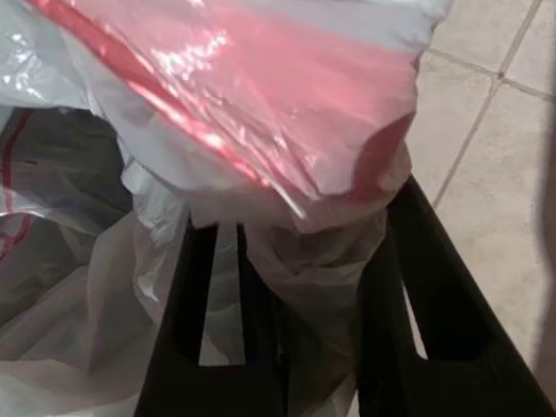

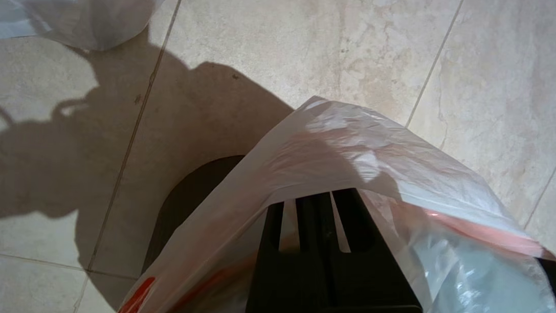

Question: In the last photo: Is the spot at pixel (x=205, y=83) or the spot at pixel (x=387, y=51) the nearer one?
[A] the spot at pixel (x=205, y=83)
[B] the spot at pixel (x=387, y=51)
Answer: A

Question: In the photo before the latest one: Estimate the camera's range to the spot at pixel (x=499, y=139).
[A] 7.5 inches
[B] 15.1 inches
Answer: B

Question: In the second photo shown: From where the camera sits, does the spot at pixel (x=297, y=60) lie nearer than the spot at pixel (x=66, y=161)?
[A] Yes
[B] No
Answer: B

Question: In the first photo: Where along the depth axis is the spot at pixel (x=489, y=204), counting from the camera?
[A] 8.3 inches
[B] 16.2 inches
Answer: B

